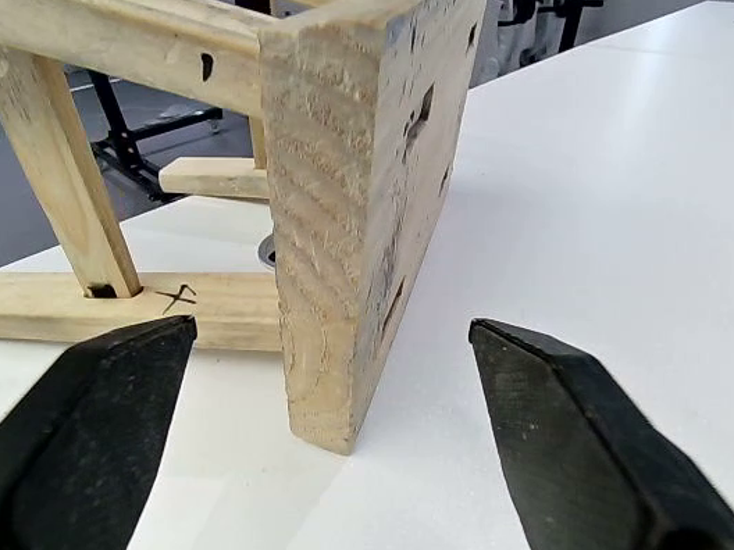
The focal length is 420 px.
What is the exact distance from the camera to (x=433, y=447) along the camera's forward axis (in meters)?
0.163

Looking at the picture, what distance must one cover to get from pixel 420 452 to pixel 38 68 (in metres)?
0.187

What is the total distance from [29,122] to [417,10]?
0.140m

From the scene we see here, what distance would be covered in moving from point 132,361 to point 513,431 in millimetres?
70

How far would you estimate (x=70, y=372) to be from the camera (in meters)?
0.061

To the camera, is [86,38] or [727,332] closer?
[86,38]

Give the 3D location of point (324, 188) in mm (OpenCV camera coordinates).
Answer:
(-9, -19, 93)

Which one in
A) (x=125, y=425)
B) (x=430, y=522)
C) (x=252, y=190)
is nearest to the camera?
(x=125, y=425)

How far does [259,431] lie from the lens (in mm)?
169

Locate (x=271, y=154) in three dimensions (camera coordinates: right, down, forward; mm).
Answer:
(-20, -25, 90)

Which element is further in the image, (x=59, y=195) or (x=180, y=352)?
(x=59, y=195)

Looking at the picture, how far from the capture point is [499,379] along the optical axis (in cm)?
8.6

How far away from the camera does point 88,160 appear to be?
16.3 centimetres

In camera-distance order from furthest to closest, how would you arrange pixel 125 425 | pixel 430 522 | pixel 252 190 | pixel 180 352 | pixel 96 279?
1. pixel 252 190
2. pixel 96 279
3. pixel 430 522
4. pixel 180 352
5. pixel 125 425

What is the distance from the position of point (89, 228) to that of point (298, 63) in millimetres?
146

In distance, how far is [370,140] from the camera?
83 millimetres

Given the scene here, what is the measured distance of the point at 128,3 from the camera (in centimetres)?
10.6

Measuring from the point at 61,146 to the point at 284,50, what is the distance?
0.408 ft

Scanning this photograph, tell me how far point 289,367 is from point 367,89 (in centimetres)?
9.2

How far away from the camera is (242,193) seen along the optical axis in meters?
0.334

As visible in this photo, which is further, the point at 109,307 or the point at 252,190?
the point at 252,190

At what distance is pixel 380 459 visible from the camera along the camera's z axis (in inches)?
6.28

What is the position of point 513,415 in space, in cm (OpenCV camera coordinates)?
(2.8, 2.7, 8.0)
